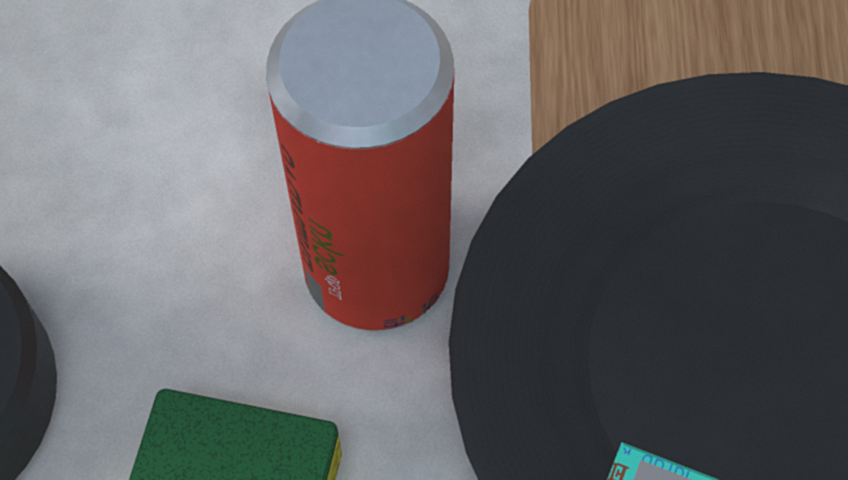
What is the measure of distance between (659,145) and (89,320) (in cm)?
21.9

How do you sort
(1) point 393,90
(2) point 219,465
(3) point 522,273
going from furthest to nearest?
(3) point 522,273 > (2) point 219,465 > (1) point 393,90

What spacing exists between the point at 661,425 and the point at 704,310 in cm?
4.7

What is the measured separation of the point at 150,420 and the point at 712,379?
0.192 meters

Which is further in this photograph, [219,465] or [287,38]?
[219,465]

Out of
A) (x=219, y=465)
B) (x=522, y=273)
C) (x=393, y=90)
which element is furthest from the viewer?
(x=522, y=273)

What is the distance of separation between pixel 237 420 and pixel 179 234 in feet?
0.301

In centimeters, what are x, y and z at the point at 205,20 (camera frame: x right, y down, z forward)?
(-8.9, -8.9, 54.9)

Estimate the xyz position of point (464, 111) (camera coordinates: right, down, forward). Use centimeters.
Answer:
(1.6, -5.0, 52.8)

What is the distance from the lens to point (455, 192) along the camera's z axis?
1.679ft

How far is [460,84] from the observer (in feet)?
1.752

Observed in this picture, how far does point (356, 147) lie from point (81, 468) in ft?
0.560

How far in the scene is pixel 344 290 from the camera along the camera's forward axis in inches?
17.90

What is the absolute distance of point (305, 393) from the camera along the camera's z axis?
475 millimetres

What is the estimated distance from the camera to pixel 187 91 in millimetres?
533

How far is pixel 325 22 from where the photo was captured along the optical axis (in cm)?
38.4

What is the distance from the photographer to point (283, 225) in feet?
1.659

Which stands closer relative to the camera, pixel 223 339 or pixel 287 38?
pixel 287 38

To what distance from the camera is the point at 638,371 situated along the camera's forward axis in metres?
0.473

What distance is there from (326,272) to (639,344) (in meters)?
0.115

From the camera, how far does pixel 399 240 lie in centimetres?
42.3

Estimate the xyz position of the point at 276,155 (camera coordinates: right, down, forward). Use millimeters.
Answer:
(-57, -32, 520)
